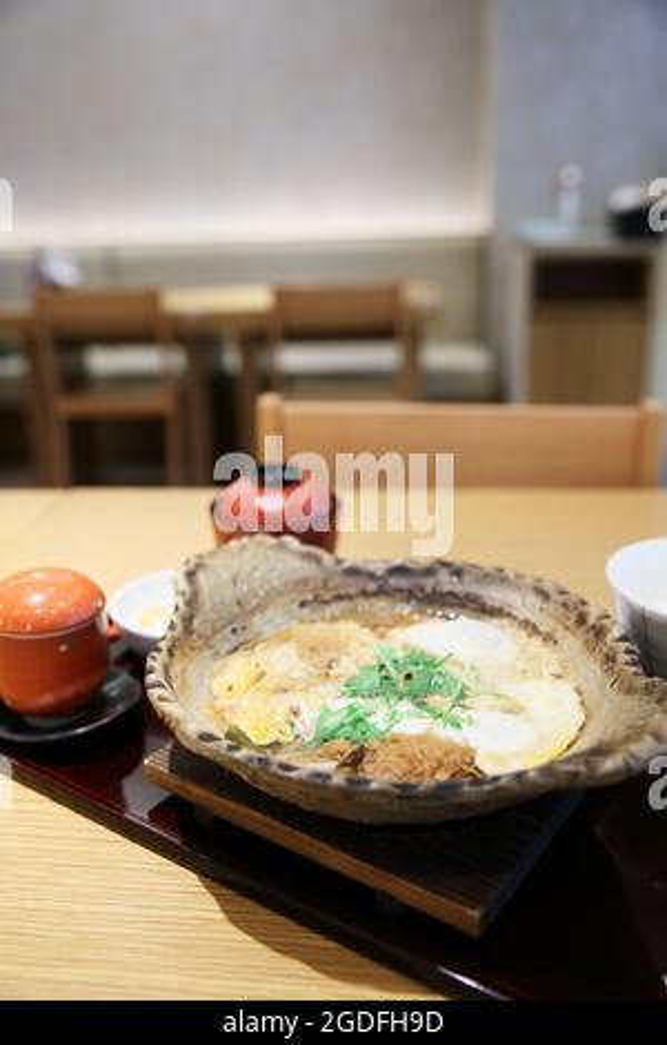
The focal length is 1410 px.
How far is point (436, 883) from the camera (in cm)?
70.4
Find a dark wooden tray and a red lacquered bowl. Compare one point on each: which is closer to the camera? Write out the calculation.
Dark wooden tray: at (385, 854), depth ≈ 72.3 cm
Red lacquered bowl: at (276, 508), depth ≈ 101.4 cm
Comparison: 72.3 < 101.4
Answer: dark wooden tray
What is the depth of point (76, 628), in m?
0.863
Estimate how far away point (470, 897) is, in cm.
69.7
